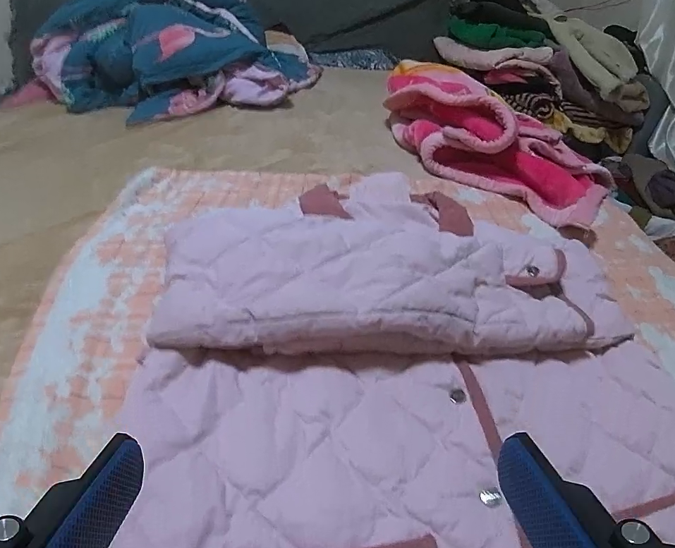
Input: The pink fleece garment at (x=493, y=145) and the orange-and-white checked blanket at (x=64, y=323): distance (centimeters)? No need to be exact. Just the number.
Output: 75
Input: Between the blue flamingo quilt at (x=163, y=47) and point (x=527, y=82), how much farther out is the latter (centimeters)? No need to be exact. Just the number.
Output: 53
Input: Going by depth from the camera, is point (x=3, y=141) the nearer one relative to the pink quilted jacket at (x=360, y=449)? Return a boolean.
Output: false
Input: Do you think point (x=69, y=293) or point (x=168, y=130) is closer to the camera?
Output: point (x=69, y=293)
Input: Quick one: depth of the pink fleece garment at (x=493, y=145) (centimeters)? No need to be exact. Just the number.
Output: 76
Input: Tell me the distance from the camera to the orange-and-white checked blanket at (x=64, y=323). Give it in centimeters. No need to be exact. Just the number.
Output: 40
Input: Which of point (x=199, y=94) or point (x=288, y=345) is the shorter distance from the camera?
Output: point (x=288, y=345)
